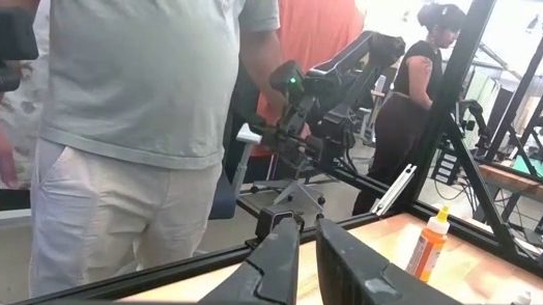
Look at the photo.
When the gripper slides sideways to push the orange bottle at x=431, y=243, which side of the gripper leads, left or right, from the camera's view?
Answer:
right
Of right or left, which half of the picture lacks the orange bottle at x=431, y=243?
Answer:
left
